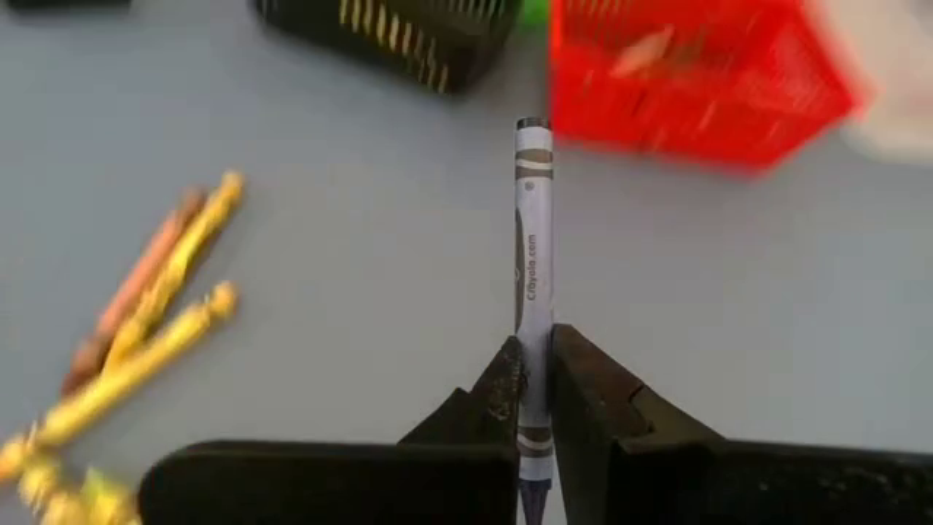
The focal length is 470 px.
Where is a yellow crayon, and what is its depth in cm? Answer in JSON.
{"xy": [225, 197], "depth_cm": 20.3}
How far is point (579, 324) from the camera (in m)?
0.199
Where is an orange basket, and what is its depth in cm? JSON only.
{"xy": [739, 94], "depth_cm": 21.3}
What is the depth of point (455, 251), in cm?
21.0
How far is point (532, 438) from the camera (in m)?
0.089
